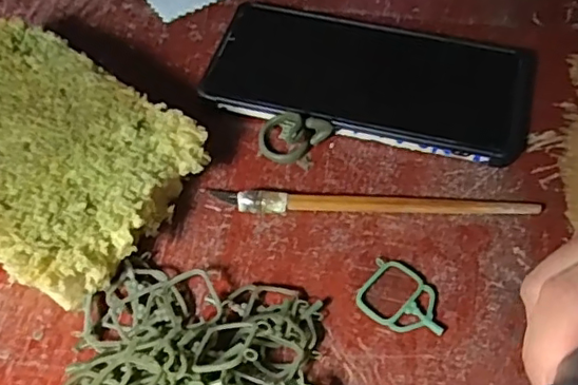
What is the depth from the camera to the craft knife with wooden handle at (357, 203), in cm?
29.0
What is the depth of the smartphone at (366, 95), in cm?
33.3
